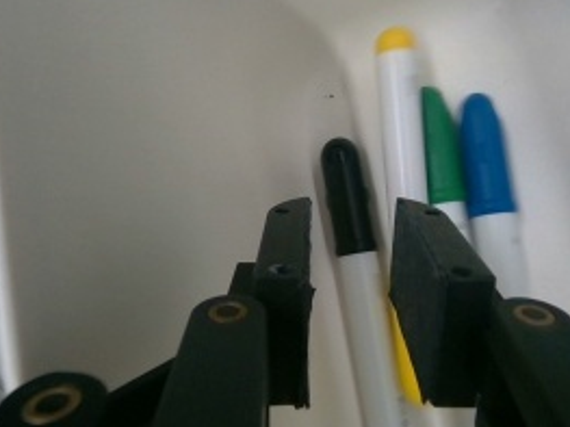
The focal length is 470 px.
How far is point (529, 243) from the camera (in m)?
0.17
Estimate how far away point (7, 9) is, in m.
0.07
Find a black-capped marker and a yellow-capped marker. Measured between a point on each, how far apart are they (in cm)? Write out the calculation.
Black-capped marker: pixel (345, 196), depth: about 18.2 cm
Yellow-capped marker: pixel (397, 44), depth: about 19.1 cm
Difference in the image plane: about 6.5 cm
Depth difference = 19.1 - 18.2 = 0.9 cm
Straight-line distance = sqrt(difference in the image plane^2 + depth difference^2) = sqrt(6.5^2 + 0.9^2) = 6.6 cm
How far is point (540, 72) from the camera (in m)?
0.18
